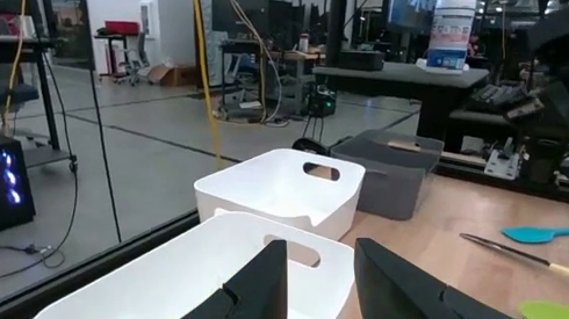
**Question:** Give the sideways, vertical and forward/back distances from the fingertips to the green spoon at column 549, row 316. (in mm) A rough figure will do.
**Answer:** right 233; down 172; forward 183

**Question:** Find the depth of the white plastic tray at column 265, row 187. (in mm) A rough figure will do. Leave out the unit.
**Answer:** 525

**Question:** For alignment with the white plastic tray at column 265, row 187, would you move the gripper left or right?
**Answer:** left

